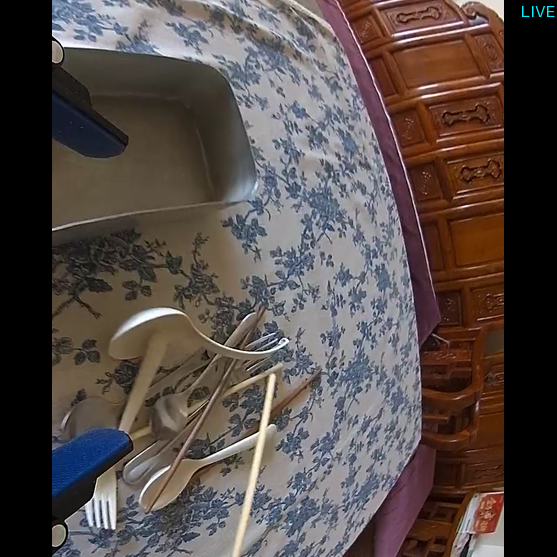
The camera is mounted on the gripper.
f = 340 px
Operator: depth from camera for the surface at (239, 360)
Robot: 29.0 centimeters.
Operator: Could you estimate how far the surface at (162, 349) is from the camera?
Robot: 21.7 centimeters.
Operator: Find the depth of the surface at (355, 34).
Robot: 114.2 centimeters.
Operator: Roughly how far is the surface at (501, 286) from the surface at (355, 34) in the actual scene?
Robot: 116.2 centimeters.
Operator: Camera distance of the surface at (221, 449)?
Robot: 26.6 centimeters.
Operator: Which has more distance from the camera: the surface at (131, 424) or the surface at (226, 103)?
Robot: The surface at (226, 103).
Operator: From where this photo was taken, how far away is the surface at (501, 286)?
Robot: 109.9 centimeters.
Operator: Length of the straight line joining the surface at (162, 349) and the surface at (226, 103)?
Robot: 20.3 centimeters.
